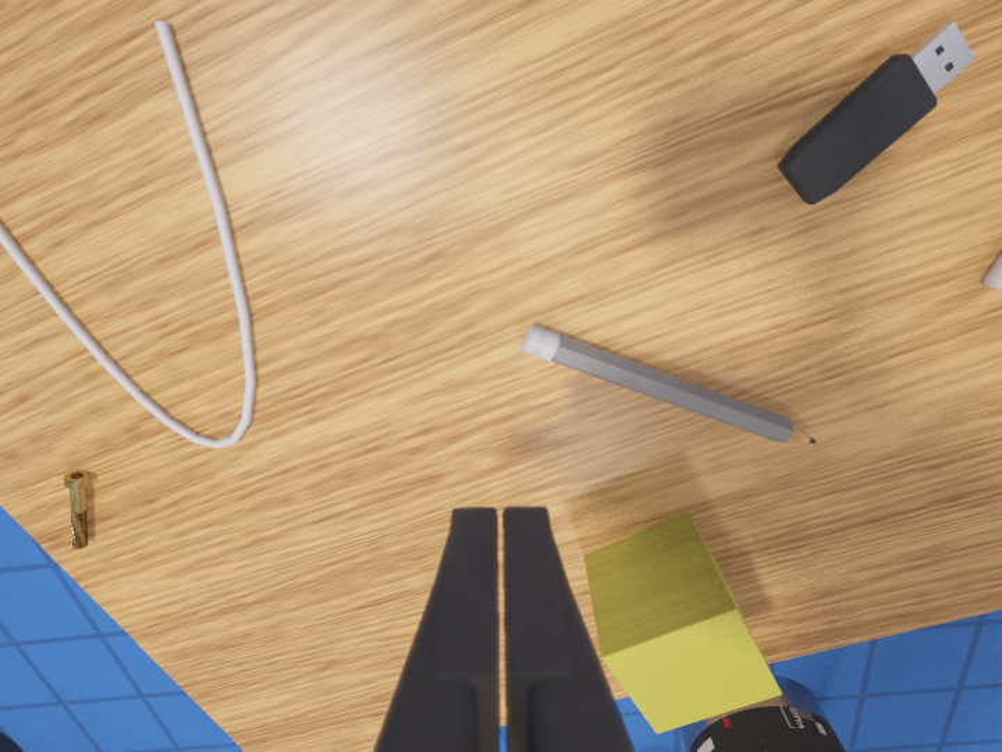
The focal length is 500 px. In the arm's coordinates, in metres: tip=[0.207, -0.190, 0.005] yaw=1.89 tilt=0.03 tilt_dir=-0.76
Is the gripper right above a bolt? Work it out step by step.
Bolt: pixel (78, 506)
Where the gripper would land: (505, 375)
Gap right in the picture: about -0.168 m
Gap up in the picture: about -0.054 m
Picture right, in the arm's axes = (cos(yaw), sin(yaw)) = (cos(1.89), sin(1.89)) = (-0.314, 0.949)
Picture up, in the arm's axes = (-sin(yaw), cos(yaw)) = (-0.949, -0.314)
Move = gap right * picture right + gap up * picture up = -0.168 * (-0.314, 0.949) + (-0.054) * (-0.949, -0.314) = (0.104, -0.142) m
Target = tip + move = (0.207, -0.190) + (0.104, -0.142) = (0.311, -0.332) m
Distance to move = sqrt(0.104^2 + (-0.142)^2) = 0.176 m
Lined up (within 0.02 m)? 0.176 >= 0.02, so no
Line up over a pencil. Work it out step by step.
Pencil: pixel (660, 386)
Where the gripper would land: (505, 375)
Gap right in the picture: about 0.052 m
Gap up in the picture: about 0.000 m
Picture right, in the arm's axes = (cos(yaw), sin(yaw)) = (cos(1.89), sin(1.89)) = (-0.314, 0.949)
Picture up, in the arm's axes = (-sin(yaw), cos(yaw)) = (-0.949, -0.314)
Move = gap right * picture right + gap up * picture up = 0.052 * (-0.314, 0.949) + 0.000 * (-0.949, -0.314) = (-0.016, 0.049) m
Target = tip + move = (0.207, -0.190) + (-0.016, 0.049) = (0.191, -0.141) m
Distance to move = sqrt((-0.016)^2 + 0.049^2) = 0.052 m
Lined up before moving (within 0.02 m)? 0.052 >= 0.02, so no
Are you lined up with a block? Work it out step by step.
Block: pixel (674, 627)
Where the gripper would land: (505, 375)
Gap right in the picture: about 0.054 m
Gap up in the picture: about -0.069 m
Picture right, in the arm's axes = (cos(yaw), sin(yaw)) = (cos(1.89), sin(1.89)) = (-0.314, 0.949)
Picture up, in the arm's axes = (-sin(yaw), cos(yaw)) = (-0.949, -0.314)
Move = gap right * picture right + gap up * picture up = 0.054 * (-0.314, 0.949) + (-0.069) * (-0.949, -0.314) = (0.049, 0.073) m
Target = tip + move = (0.207, -0.190) + (0.049, 0.073) = (0.256, -0.117) m
Distance to move = sqrt(0.049^2 + 0.073^2) = 0.088 m
Lined up (within 0.02 m)? 0.088 >= 0.02, so no
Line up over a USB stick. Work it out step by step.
USB stick: pixel (874, 114)
Where the gripper would land: (505, 375)
Gap right in the picture: about 0.099 m
Gap up in the picture: about 0.080 m
Picture right, in the arm's axes = (cos(yaw), sin(yaw)) = (cos(1.89), sin(1.89)) = (-0.314, 0.949)
Picture up, in the arm's axes = (-sin(yaw), cos(yaw)) = (-0.949, -0.314)
Move = gap right * picture right + gap up * picture up = 0.099 * (-0.314, 0.949) + 0.080 * (-0.949, -0.314) = (-0.107, 0.069) m
Target = tip + move = (0.207, -0.190) + (-0.107, 0.069) = (0.100, -0.121) m
Distance to move = sqrt((-0.107)^2 + 0.069^2) = 0.127 m
Lined up before moving (within 0.02 m)? 0.127 >= 0.02, so no
